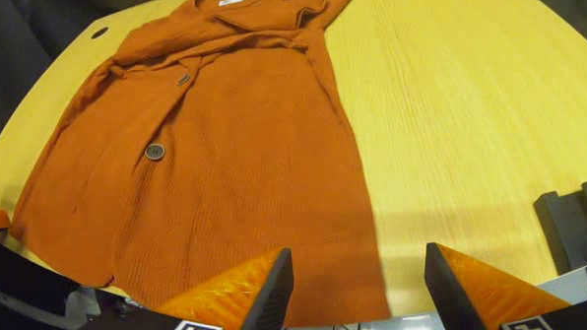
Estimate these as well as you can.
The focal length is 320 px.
For this image, determine the depth of pixel (x=373, y=72).
Answer:
32.3 centimeters
Give me the range from the camera to the rust-orange buttoned garment at (x=218, y=149).
Answer:
29.9 centimeters
Determine whether the wooden table at (x=503, y=89) or pixel (x=429, y=18) is closer to the camera.
Answer:
the wooden table at (x=503, y=89)
Where along the depth axis is pixel (x=260, y=26), counting from the camera?
Answer:
39.3 centimeters
What's the as-the-crow-flies distance from the rust-orange buttoned garment at (x=218, y=149) to pixel (x=241, y=123)?
Answer:
3.9 centimeters
Of pixel (x=319, y=311) and pixel (x=431, y=28), which is a longer way from the camera?
Answer:
pixel (x=431, y=28)
Let me check the distance from pixel (x=260, y=26) to the wooden table at (x=503, y=89).
Answer:
32.2 centimeters
